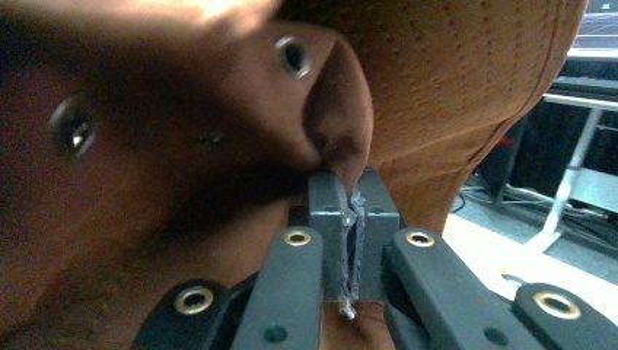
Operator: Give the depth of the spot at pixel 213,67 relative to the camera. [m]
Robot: 0.073m.
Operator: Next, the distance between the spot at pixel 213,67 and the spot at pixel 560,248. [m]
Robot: It's about 1.915m.
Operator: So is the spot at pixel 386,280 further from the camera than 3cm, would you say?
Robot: yes
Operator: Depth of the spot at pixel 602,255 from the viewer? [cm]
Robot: 145.7cm.
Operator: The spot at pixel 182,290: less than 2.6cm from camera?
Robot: no
